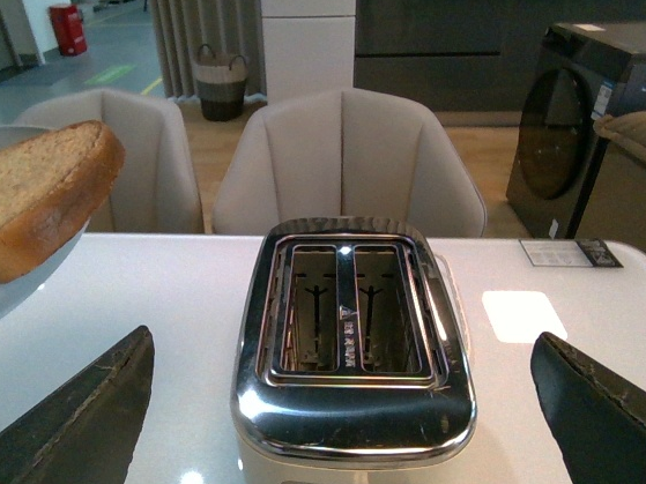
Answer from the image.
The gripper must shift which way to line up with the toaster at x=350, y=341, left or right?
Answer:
That's right.
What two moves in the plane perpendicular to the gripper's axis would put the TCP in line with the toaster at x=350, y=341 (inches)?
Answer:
It's 0.9 in to the right and 5.7 in down in the gripper's frame.
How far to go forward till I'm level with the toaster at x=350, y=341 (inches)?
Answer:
Looks like 6.3 in.
